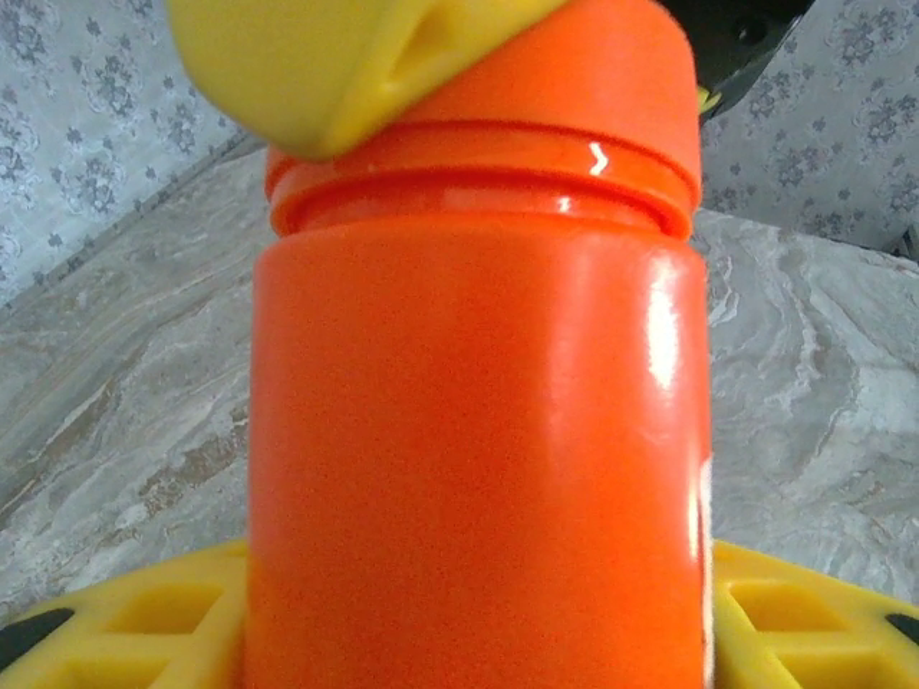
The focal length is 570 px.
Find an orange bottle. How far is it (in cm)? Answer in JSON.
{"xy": [480, 358], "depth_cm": 4.5}
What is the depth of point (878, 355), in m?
0.462
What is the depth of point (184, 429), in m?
0.369
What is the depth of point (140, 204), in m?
0.539
